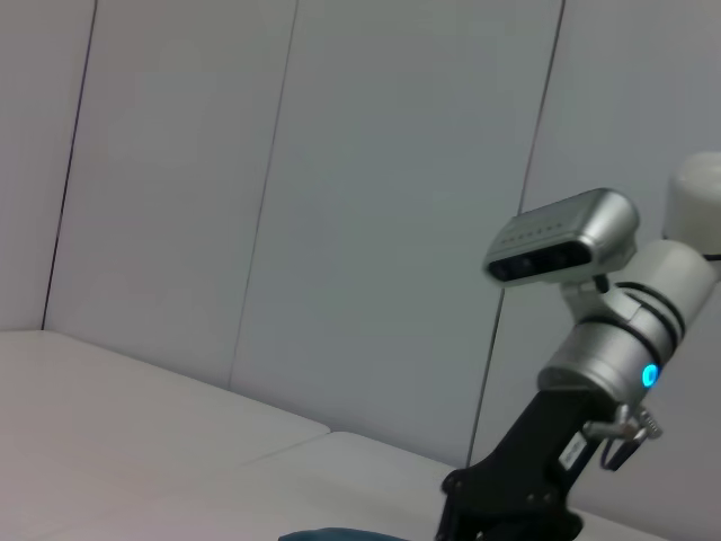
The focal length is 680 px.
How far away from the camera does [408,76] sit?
93.2 cm

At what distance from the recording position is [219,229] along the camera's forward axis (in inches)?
41.81

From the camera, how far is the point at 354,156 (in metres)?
0.964

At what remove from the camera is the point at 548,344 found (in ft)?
2.758

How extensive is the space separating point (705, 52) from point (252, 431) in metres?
0.690

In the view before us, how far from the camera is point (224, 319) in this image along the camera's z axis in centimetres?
105.5

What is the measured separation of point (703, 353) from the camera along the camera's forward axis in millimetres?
763

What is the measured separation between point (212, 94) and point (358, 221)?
0.325 m

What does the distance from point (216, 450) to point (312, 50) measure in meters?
0.575

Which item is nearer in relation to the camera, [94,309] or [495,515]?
[495,515]

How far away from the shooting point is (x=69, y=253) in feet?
3.908

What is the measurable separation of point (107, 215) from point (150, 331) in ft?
0.697

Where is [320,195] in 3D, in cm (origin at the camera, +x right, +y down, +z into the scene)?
(-4.6, -11.4, 98.7)

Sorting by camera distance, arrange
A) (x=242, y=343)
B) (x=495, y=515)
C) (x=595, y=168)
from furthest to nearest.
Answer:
(x=242, y=343), (x=595, y=168), (x=495, y=515)

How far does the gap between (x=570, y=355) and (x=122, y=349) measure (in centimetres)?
84.5

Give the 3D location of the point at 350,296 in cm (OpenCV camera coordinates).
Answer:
(-0.3, 3.2, 96.2)

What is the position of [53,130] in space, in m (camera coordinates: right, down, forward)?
(-0.490, -0.237, 1.135)

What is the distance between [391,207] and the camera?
36.94 inches

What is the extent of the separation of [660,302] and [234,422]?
22.10 inches

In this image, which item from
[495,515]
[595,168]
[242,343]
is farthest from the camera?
[242,343]

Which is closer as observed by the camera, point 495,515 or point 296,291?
point 495,515

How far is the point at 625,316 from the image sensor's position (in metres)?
0.497

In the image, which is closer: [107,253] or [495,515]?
[495,515]
